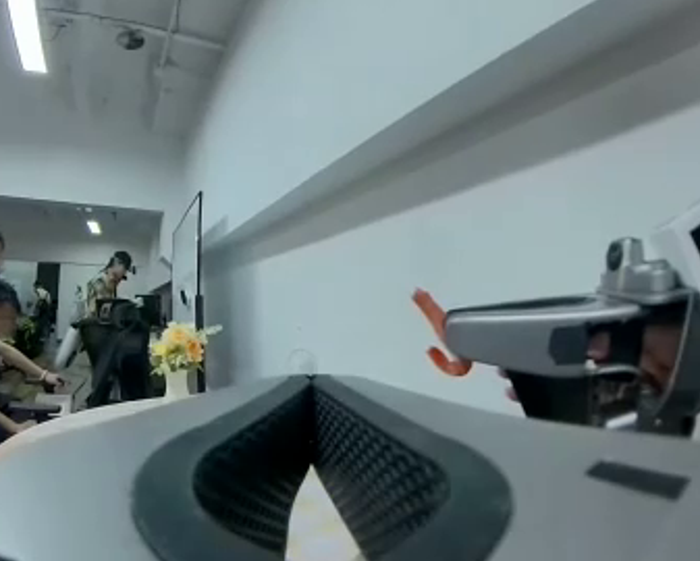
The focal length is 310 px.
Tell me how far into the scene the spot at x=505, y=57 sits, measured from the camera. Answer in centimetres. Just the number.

45.3

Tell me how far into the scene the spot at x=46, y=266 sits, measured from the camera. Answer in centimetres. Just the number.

393.6

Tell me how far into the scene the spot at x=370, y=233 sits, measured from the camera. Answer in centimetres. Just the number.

98.6

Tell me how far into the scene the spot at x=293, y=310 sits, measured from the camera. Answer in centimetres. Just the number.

137.1

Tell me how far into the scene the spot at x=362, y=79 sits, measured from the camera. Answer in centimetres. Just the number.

73.6

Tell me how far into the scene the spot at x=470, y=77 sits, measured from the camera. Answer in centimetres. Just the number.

51.2

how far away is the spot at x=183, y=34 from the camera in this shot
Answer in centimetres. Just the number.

160.9

